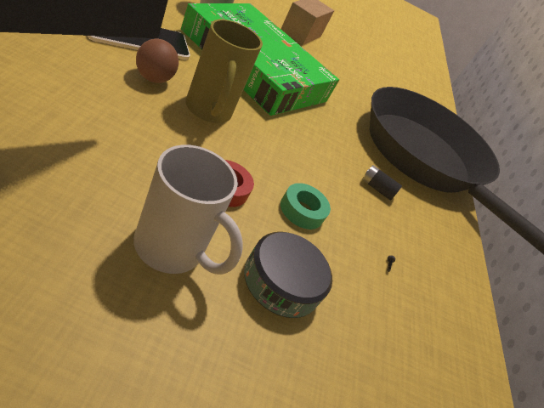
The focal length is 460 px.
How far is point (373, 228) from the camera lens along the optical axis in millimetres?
598

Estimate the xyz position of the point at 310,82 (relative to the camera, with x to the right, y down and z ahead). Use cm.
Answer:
(5.9, -18.6, 70.5)

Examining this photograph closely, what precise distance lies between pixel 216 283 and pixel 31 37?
1.368 feet

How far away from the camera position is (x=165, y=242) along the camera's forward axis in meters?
0.39

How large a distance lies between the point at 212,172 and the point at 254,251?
0.286ft

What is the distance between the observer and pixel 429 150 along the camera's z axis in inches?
31.85

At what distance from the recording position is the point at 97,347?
34.9cm

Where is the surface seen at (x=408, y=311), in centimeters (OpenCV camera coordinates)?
(15.2, 12.0, 52.0)

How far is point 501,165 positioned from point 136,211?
912 mm

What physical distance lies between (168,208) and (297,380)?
188 millimetres

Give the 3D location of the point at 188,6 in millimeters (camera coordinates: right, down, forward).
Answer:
(-135, -318, 727)

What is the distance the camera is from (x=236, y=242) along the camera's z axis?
37.7 cm

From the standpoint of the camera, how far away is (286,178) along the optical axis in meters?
0.59

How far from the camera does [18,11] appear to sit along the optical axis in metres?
0.37

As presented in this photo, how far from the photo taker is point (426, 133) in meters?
0.85

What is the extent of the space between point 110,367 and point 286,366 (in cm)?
15.2

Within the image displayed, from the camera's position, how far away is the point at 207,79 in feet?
1.88

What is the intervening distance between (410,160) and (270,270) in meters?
0.36
